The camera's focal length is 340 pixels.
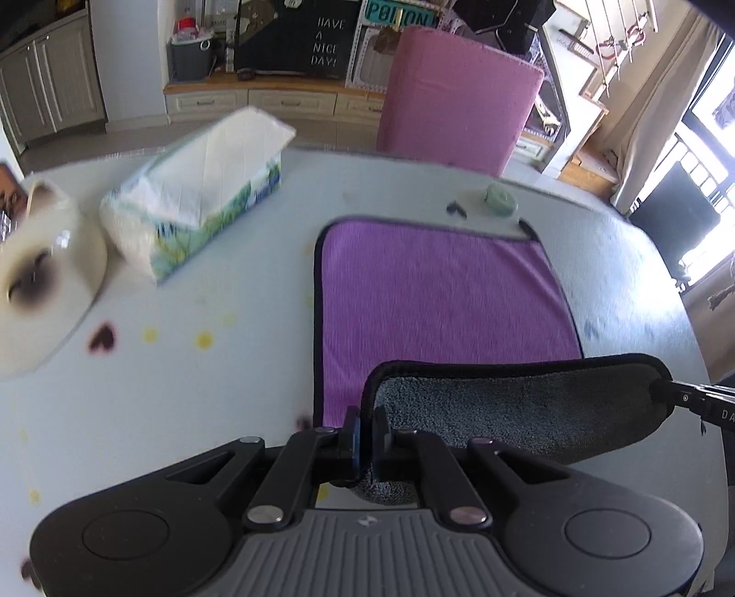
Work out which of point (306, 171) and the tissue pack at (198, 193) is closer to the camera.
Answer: The tissue pack at (198, 193)
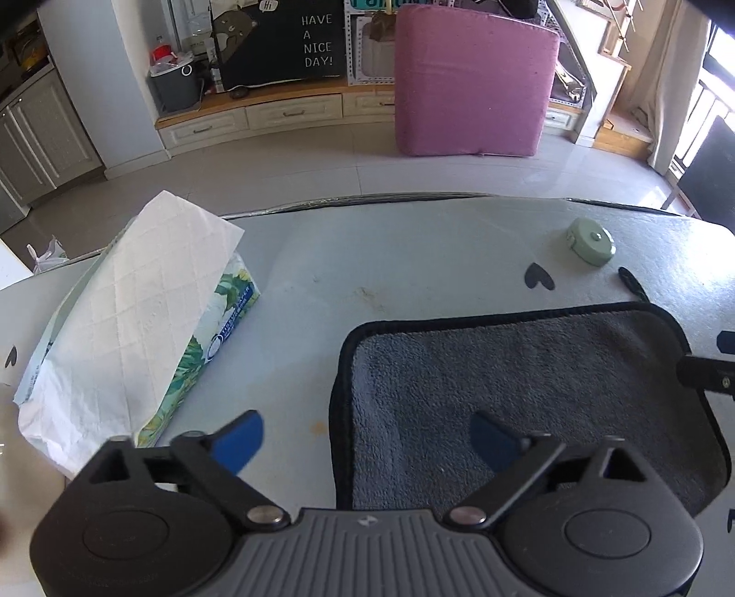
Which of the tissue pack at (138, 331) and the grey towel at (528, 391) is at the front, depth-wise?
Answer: The tissue pack
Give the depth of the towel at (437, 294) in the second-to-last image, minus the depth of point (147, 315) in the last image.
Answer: 0.169 meters
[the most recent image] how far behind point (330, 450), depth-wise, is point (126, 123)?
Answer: 1.022 meters
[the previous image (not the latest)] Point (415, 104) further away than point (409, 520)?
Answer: Yep
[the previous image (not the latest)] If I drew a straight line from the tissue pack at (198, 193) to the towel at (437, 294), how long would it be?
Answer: 0.241 meters
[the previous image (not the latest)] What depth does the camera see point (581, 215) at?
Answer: 0.482 meters
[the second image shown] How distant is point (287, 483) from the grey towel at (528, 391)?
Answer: 0.158 meters
